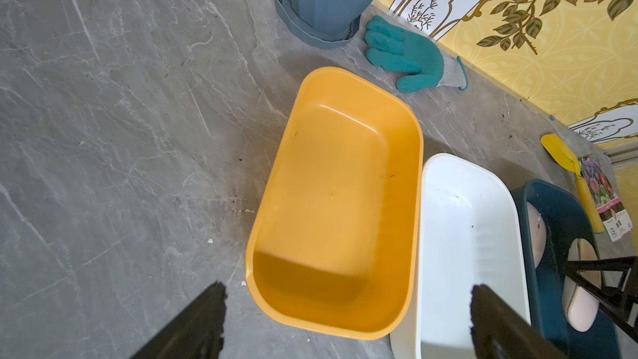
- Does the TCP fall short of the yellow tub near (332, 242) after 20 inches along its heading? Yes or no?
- no
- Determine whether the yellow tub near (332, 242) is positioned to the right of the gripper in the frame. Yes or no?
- no
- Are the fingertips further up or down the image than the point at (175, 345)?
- up
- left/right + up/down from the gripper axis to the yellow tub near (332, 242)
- 0.5 inches to the left, then 5.5 inches down
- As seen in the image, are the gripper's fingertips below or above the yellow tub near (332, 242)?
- below
